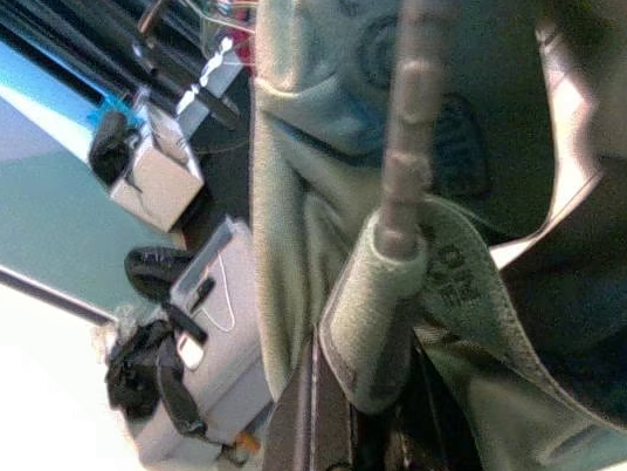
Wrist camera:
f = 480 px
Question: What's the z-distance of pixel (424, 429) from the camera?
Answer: 2.7 inches

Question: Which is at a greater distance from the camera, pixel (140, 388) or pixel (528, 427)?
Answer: Pixel (140, 388)

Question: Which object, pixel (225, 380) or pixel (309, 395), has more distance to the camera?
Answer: Pixel (225, 380)

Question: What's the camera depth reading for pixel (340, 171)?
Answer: 3.9 inches

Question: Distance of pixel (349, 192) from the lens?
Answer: 3.9 inches

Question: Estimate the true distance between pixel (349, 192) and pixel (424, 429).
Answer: 1.9 inches

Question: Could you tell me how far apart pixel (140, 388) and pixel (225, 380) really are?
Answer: 8.0 inches

